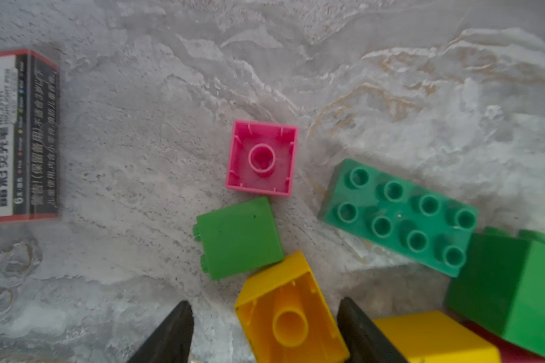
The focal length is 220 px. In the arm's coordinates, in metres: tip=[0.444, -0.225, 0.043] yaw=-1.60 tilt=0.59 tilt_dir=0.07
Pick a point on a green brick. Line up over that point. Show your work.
Green brick: at (239, 237)
Where the gripper would land: (262, 313)
Gap right in the picture ≈ -0.013 m
Gap up in the picture ≈ 0.030 m
Picture right, in the arm's axes = (cos(yaw), sin(yaw)) = (cos(-1.60), sin(-1.60)) = (-0.029, -1.000)
Picture up, in the arm's axes = (-sin(yaw), cos(yaw)) = (1.000, -0.029)
Move = gap right · picture right + gap up · picture up = -0.013 · (-0.029, -1.000) + 0.030 · (1.000, -0.029) = (0.030, 0.012) m
New position = tip + move = (0.444, -0.225) + (0.030, 0.012) = (0.474, -0.213) m
Distance to move = √(0.030² + 0.012²) = 0.032 m
Already lined up (within 0.02 m)? 0.032 ≥ 0.02, so no
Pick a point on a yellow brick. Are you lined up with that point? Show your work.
Yellow brick: at (289, 323)
Where the gripper would land: (262, 313)
Gap right in the picture ≈ 0.011 m
Gap up in the picture ≈ 0.001 m
Picture right, in the arm's axes = (cos(yaw), sin(yaw)) = (cos(-1.60), sin(-1.60)) = (-0.029, -1.000)
Picture up, in the arm's axes = (-sin(yaw), cos(yaw)) = (1.000, -0.029)
Move = gap right · picture right + gap up · picture up = 0.011 · (-0.029, -1.000) + 0.001 · (1.000, -0.029) = (0.001, -0.011) m
New position = tip + move = (0.444, -0.225) + (0.001, -0.011) = (0.445, -0.236) m
Distance to move = √(0.001² + (-0.011)²) = 0.011 m
Lined up (within 0.02 m)? 0.011 < 0.02, so yes
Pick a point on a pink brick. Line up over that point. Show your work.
Pink brick: at (262, 158)
Where the gripper would land: (262, 313)
Gap right in the picture ≈ -0.001 m
Gap up in the picture ≈ 0.067 m
Picture right, in the arm's axes = (cos(yaw), sin(yaw)) = (cos(-1.60), sin(-1.60)) = (-0.029, -1.000)
Picture up, in the arm's axes = (-sin(yaw), cos(yaw)) = (1.000, -0.029)
Move = gap right · picture right + gap up · picture up = -0.001 · (-0.029, -1.000) + 0.067 · (1.000, -0.029) = (0.067, -0.001) m
New position = tip + move = (0.444, -0.225) + (0.067, -0.001) = (0.511, -0.226) m
Distance to move = √(0.067² + (-0.001)²) = 0.067 m
Already lined up (within 0.02 m)? 0.067 ≥ 0.02, so no
